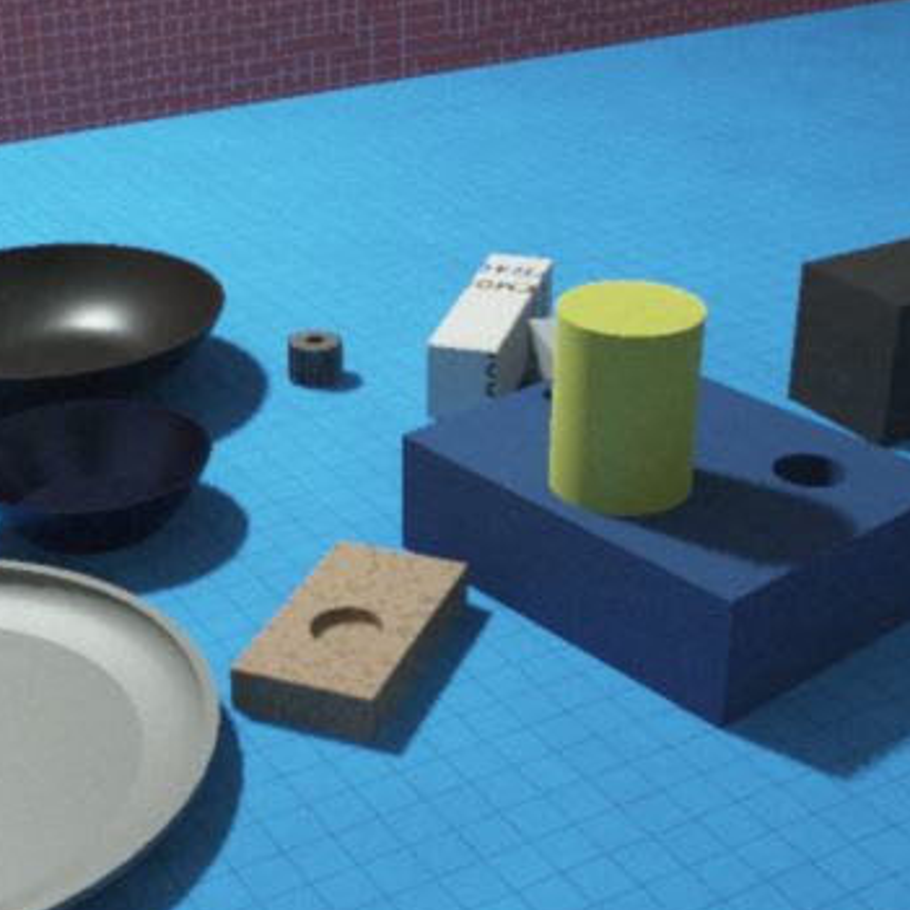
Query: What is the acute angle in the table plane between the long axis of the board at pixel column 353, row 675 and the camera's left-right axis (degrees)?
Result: 70 degrees
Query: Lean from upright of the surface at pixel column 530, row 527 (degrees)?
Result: 0 degrees
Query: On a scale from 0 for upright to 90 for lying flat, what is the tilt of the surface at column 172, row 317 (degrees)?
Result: 47 degrees
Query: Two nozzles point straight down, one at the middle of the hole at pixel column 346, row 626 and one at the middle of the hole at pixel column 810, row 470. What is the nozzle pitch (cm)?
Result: 15 cm
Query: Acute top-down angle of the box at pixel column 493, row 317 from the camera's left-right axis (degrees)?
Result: 75 degrees
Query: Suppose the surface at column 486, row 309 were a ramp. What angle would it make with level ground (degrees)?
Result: 0 degrees
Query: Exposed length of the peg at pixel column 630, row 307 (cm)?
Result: 6 cm
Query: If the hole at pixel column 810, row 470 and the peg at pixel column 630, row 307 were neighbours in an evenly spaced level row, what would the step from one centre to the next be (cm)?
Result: 6 cm
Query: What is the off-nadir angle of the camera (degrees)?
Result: 63 degrees
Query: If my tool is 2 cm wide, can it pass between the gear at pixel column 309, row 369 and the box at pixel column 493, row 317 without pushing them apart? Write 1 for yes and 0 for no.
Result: 1
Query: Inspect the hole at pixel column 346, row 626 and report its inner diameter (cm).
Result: 2 cm
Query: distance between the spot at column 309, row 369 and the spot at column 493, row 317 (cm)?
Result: 8 cm
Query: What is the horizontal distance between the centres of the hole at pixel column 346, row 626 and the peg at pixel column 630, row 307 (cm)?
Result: 9 cm
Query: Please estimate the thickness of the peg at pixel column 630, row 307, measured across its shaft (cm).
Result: 4 cm
